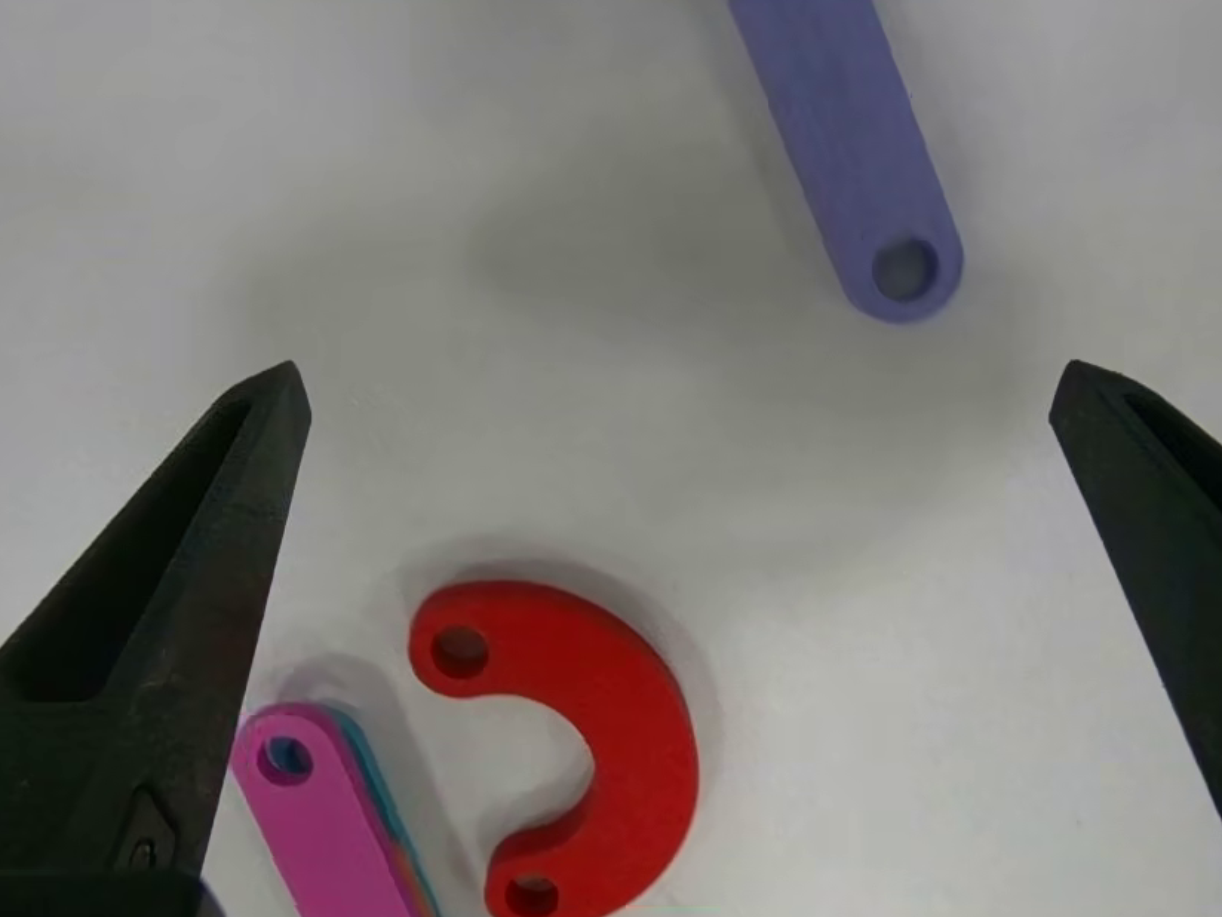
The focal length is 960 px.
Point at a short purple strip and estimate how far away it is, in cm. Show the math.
Location: (835, 117)
Opposite edges: (772, 128), (900, 78)
Size in the image = sqrt((900 - 772)**2 + (128 - 78)**2) = 137 px
True size ~ 1.9 cm
Distance from the camera = focal length * true size / size in the image = 960 * 1.9 / 137 = 13.3 cm
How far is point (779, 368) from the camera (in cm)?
15.4
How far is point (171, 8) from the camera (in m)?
0.144
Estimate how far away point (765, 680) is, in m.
0.168
